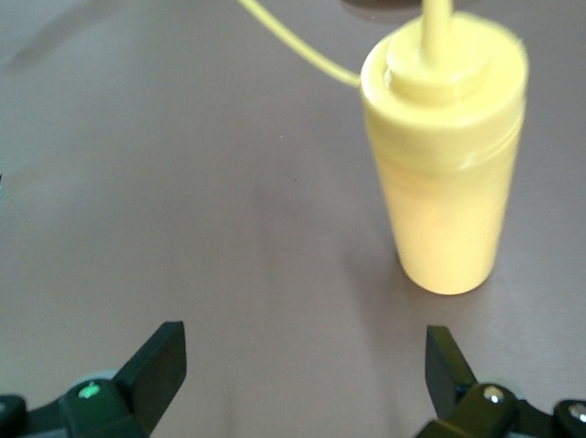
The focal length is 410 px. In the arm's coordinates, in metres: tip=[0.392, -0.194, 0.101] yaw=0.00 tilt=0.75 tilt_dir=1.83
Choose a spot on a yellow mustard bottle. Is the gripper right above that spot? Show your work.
Yellow mustard bottle: pixel (443, 86)
Going straight down, the gripper lands at: (359, 378)
Gap right in the picture ~ 0.063 m
Gap up in the picture ~ 0.058 m
Picture right, in the arm's axes = (cos(yaw), sin(yaw)) = (cos(0.00), sin(0.00)) = (1.000, 0.000)
Picture up, in the arm's axes = (-sin(yaw), cos(yaw)) = (0.000, 1.000)
Move = gap right * picture right + gap up * picture up = 0.063 * (1.000, 0.000) + 0.058 * (0.000, 1.000) = (0.063, 0.058) m
New position = tip + move = (0.392, -0.194) + (0.063, 0.058) = (0.455, -0.136) m
Distance to move = sqrt(0.063**2 + 0.058**2) = 0.086 m
Lined up (within 0.02 m)? 0.086 >= 0.02, so no
